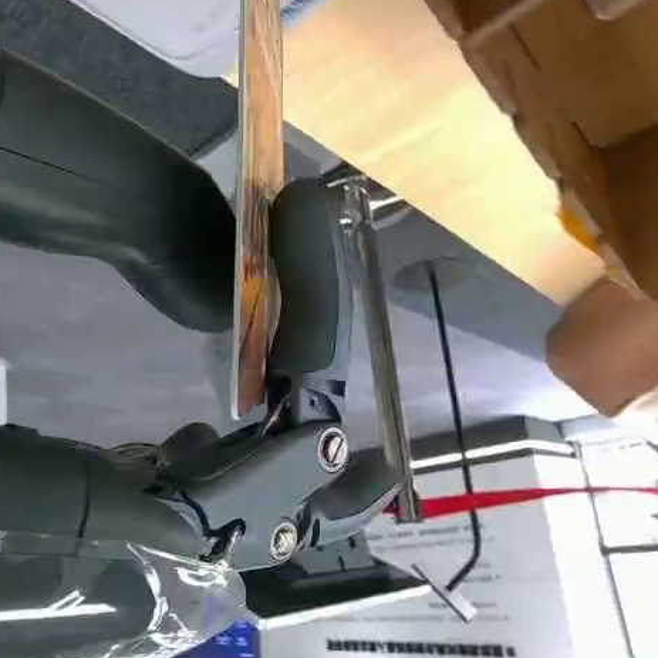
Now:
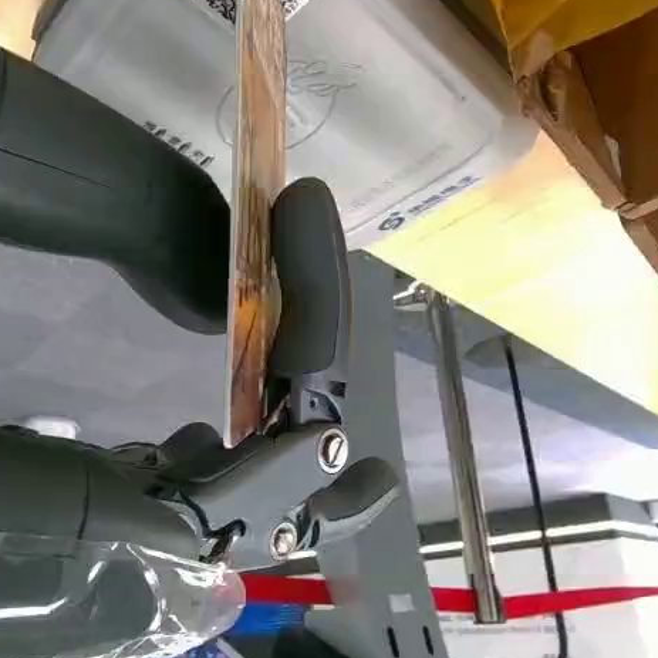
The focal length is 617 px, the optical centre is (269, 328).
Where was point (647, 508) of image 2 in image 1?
[560, 427]
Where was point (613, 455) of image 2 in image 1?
[531, 378]
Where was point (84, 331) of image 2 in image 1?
[8, 262]
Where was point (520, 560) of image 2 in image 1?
[442, 480]
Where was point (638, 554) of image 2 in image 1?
[551, 471]
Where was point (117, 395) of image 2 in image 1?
[46, 330]
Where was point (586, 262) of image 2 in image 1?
[452, 112]
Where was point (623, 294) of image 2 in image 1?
[490, 151]
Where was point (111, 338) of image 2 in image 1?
[37, 269]
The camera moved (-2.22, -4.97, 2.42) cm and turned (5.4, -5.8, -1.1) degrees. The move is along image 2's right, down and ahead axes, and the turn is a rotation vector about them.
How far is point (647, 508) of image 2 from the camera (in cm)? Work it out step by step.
Match in image 1: (560, 427)
Lens distortion: small
With the camera's turn undone = (560, 427) rotated by (-5.4, 5.8, 1.1) degrees = (645, 502)
Shift in y = 502 - 508 = -6 px, too small to triangulate
Depth ~ 513.8 cm
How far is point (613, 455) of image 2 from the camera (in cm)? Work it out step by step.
Match in image 1: (531, 378)
Lens distortion: small
With the camera's turn undone = (531, 378) rotated by (-5.4, 5.8, 1.1) degrees = (611, 447)
Shift in y = 447 - 455 = -8 px, too small to triangulate
Depth ~ 388.1 cm
